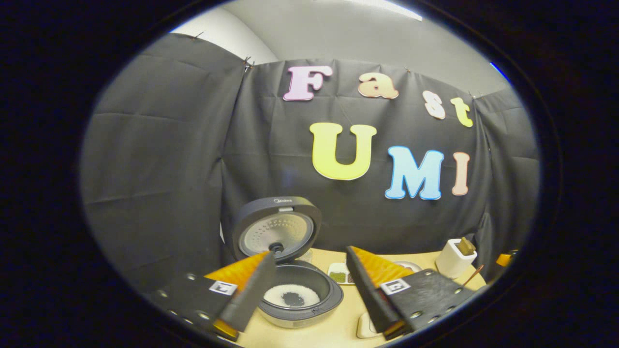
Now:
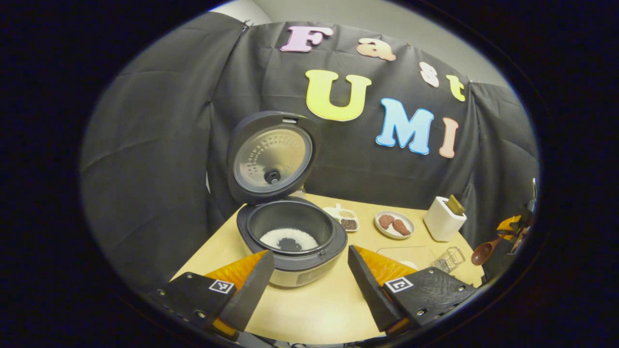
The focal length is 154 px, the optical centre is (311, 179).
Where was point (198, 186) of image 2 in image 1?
[213, 236]
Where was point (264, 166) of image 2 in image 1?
[268, 241]
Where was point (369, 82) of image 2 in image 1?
[374, 131]
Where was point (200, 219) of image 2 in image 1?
[214, 263]
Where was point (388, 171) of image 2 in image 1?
[399, 223]
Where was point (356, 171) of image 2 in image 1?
[366, 227]
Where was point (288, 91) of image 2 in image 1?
[294, 150]
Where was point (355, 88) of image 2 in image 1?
[360, 140]
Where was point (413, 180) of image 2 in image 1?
[425, 226]
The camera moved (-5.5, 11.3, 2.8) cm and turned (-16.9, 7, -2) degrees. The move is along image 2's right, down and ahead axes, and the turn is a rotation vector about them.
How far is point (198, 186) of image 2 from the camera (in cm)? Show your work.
In image 1: (213, 236)
Lens distortion: too large to triangulate
Depth by eye ≈ 72.9 cm
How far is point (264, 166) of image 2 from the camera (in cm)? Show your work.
In image 1: (268, 241)
Lens distortion: too large to triangulate
Depth by eye ≈ 39.2 cm
